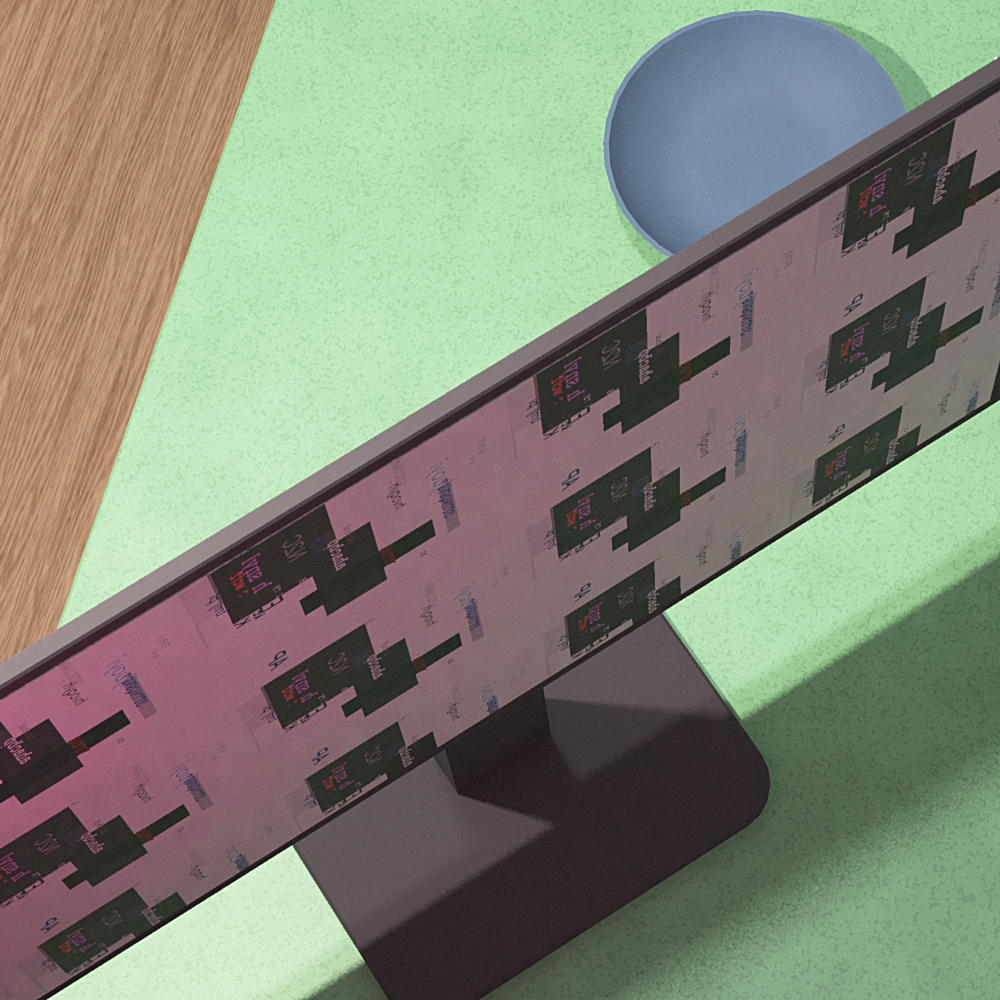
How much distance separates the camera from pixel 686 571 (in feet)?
4.146

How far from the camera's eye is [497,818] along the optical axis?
1385 mm

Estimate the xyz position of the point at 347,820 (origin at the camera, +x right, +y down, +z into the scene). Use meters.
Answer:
(-0.076, 0.159, 1.389)

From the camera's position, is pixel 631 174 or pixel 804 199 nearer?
pixel 804 199

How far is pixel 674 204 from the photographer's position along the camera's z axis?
1.505m

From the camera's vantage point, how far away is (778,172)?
151.0 cm

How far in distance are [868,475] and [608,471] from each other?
24.3 centimetres

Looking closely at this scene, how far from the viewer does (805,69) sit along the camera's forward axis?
1.520 metres

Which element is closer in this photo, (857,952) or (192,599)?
(192,599)

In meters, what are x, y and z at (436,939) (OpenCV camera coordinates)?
(-0.031, 0.214, 1.365)

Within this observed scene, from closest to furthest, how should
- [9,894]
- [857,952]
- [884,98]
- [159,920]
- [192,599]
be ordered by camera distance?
[192,599] < [9,894] < [159,920] < [857,952] < [884,98]

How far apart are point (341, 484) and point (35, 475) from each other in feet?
4.099

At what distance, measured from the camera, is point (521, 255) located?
1.506 metres

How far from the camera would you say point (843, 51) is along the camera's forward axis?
1507 mm

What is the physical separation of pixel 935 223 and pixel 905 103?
465mm

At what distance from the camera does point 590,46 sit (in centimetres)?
155.0

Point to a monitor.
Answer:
(504, 598)

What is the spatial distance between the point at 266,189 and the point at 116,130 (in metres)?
0.777
